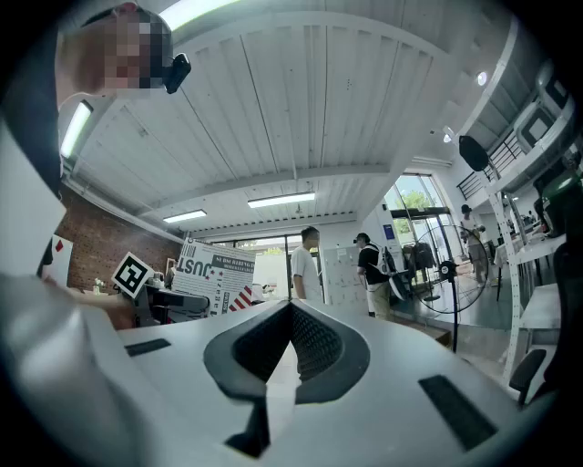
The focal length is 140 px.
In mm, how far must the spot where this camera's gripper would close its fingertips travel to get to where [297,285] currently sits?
1384

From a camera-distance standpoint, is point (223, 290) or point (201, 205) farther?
point (201, 205)

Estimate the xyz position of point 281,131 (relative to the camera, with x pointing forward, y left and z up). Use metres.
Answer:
(1.550, 0.123, 1.296)

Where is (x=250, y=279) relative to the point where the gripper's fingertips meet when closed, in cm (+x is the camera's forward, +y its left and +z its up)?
(20.1, 8.6, -5.9)

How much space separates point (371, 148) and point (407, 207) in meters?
3.929

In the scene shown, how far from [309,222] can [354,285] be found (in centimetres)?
208.0

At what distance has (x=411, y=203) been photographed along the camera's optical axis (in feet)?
13.809

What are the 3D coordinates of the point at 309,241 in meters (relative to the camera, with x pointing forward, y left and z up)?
(1.695, -0.233, -0.117)

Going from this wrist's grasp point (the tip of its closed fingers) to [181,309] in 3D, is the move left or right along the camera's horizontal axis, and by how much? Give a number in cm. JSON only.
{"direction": "left", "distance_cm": 20.7}

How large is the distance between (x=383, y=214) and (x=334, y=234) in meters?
1.817

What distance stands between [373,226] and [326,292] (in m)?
2.403

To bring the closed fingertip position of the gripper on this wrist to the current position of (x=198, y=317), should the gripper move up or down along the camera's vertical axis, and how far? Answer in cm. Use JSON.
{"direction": "down", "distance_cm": 12.8}

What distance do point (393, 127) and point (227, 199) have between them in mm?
3285

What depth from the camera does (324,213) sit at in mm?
3890

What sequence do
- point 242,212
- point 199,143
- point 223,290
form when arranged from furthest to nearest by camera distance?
point 242,212
point 199,143
point 223,290

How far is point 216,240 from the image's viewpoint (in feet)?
14.271

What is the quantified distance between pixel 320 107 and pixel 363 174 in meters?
1.317

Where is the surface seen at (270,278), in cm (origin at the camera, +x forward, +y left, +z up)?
(341.8, 52.6, -120.5)

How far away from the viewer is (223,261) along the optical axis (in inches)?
11.52

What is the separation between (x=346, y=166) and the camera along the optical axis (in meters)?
2.134

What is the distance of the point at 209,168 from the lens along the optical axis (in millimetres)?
1954

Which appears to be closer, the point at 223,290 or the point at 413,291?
the point at 223,290

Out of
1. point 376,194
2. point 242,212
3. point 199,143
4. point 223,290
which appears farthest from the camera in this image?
point 242,212

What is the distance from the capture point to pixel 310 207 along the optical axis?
11.452 ft

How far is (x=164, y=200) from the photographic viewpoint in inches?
95.40

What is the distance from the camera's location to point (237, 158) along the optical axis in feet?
6.132

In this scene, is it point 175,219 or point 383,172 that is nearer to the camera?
point 383,172
